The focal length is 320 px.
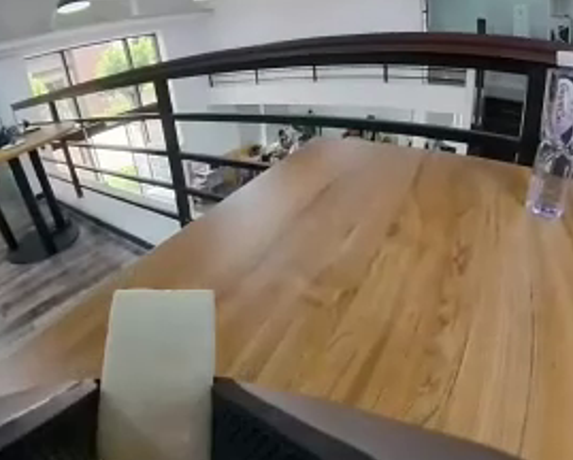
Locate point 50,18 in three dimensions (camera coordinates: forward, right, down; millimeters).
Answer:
(3644, -3458, -3551)

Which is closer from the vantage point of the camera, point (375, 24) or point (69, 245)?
point (69, 245)

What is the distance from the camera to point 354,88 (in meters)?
6.224

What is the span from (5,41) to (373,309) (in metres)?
5.833

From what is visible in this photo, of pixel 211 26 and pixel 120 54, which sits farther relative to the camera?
pixel 211 26

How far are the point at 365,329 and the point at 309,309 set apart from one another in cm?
5.6

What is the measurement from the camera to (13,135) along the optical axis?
4.654 ft

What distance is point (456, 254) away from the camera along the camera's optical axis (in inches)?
16.08

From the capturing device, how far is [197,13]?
5880 mm

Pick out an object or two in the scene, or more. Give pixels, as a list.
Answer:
- pale food block (160, 378)

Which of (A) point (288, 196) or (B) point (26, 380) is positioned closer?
(B) point (26, 380)

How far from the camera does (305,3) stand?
5806 mm

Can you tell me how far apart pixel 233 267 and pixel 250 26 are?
7467mm

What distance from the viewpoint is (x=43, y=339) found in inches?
10.43

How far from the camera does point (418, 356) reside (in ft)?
0.931

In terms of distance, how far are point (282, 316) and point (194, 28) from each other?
7.628 m

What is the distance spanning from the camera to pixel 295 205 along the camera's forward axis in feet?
1.703

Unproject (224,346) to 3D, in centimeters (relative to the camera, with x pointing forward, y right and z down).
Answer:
(28.7, -5.2, 10.7)
